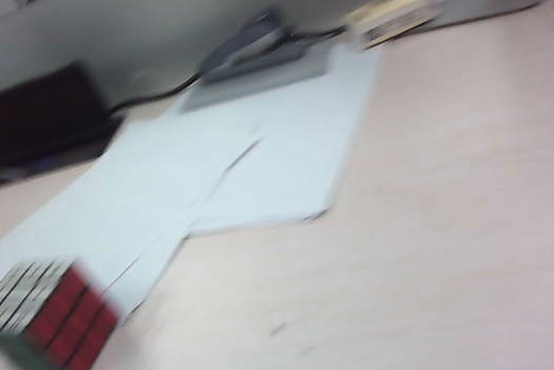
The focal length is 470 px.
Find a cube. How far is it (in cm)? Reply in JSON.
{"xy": [45, 318], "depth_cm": 28.0}
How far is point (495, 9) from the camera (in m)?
0.446
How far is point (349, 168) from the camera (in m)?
0.360
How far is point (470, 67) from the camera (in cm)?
39.7
